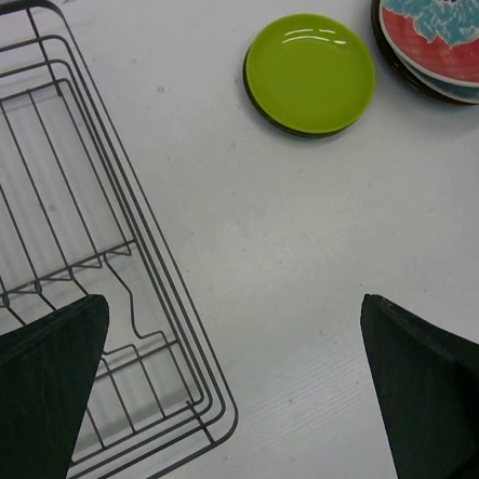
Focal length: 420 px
the lime-green plate at (x=309, y=78) horizontal side vs hand	right
